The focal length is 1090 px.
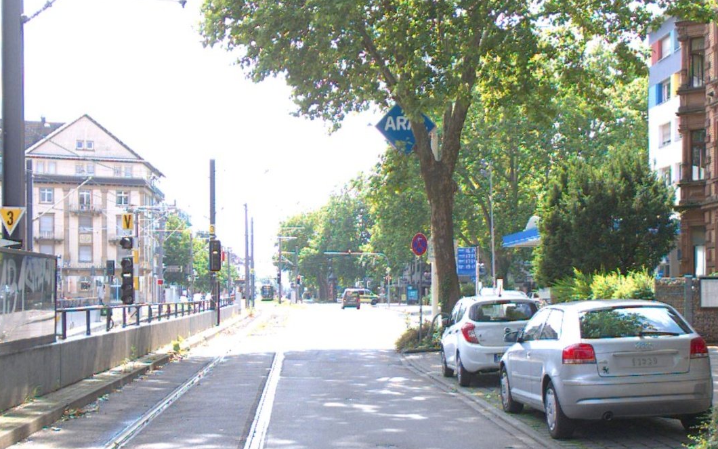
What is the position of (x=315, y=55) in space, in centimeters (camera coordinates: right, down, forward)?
(-130, -487, 3338)

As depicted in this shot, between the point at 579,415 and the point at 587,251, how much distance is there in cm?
2922

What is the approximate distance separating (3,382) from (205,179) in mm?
35721

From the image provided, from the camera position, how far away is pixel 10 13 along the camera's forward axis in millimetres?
14101

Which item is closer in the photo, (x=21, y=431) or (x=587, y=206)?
(x=21, y=431)

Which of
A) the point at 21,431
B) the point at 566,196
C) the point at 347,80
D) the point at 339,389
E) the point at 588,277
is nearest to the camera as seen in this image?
the point at 21,431

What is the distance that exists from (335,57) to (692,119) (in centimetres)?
1583

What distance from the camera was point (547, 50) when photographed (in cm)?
2869

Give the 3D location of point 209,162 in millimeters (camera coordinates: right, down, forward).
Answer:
(-6561, -2587, 48015)

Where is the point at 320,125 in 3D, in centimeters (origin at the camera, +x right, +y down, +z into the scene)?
(-132, -322, 3777)

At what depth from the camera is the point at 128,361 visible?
21.8m

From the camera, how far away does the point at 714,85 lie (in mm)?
42357

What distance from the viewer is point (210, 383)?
18.9 m

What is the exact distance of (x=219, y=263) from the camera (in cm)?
4760

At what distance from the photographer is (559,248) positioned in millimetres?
41630

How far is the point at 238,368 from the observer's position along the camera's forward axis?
22.7 m

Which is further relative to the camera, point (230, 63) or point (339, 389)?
point (230, 63)

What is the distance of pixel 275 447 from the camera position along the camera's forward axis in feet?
35.4

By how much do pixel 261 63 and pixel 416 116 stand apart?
4.55 meters

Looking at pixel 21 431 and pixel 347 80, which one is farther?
pixel 347 80

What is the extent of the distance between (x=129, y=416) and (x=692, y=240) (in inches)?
1347

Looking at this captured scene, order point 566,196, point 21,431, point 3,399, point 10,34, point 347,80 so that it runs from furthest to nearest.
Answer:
point 566,196 → point 347,80 → point 10,34 → point 3,399 → point 21,431

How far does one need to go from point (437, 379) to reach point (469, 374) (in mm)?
1806
